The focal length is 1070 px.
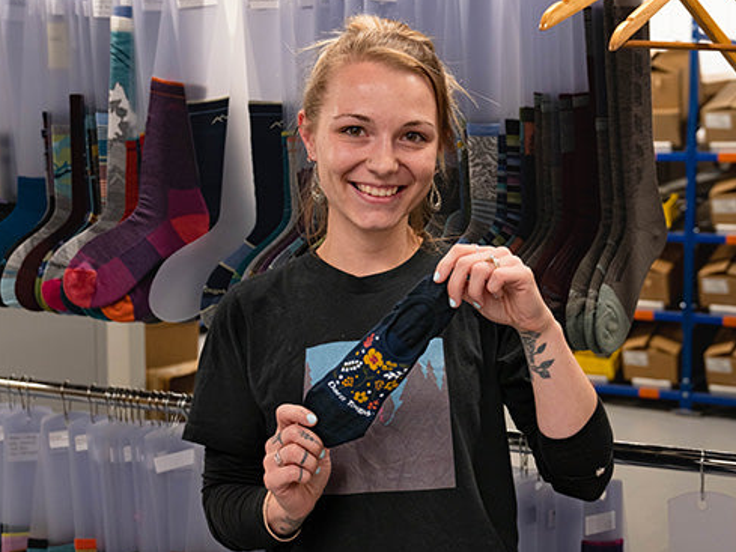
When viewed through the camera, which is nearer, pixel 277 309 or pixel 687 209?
pixel 277 309

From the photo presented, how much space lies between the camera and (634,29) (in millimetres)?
1580

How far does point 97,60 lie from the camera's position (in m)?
2.35

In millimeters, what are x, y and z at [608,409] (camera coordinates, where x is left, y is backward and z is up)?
(-1487, -6605, -827)

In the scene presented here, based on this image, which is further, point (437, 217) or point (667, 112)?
point (667, 112)

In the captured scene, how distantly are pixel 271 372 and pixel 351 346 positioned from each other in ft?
0.41

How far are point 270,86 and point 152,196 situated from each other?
340mm

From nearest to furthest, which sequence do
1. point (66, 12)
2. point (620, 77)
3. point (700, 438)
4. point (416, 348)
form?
1. point (416, 348)
2. point (620, 77)
3. point (66, 12)
4. point (700, 438)

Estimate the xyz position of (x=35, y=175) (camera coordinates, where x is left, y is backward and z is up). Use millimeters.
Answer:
(761, -2459, 231)

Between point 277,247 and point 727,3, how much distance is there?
5270 millimetres

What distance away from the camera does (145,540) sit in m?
2.38

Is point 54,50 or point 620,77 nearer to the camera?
point 620,77

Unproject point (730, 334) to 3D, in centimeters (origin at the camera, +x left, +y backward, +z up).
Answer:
(-213, -627, -34)

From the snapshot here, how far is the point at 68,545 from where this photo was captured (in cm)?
245

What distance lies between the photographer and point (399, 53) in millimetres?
1469

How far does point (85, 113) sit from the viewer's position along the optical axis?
93.6 inches

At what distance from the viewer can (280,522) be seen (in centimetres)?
146

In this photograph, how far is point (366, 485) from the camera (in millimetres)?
1506

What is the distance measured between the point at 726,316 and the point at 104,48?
15.3 ft

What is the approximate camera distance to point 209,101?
2228 millimetres

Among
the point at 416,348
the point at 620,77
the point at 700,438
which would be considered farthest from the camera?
the point at 700,438

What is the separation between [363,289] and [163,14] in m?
1.00

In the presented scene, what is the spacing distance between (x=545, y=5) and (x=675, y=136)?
4.53 m
